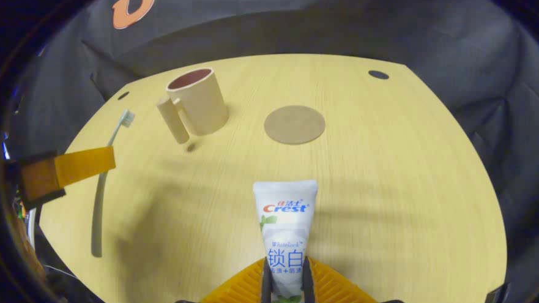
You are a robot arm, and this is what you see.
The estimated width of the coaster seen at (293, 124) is 0.087m.
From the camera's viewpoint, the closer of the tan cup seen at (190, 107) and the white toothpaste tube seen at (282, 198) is the white toothpaste tube.
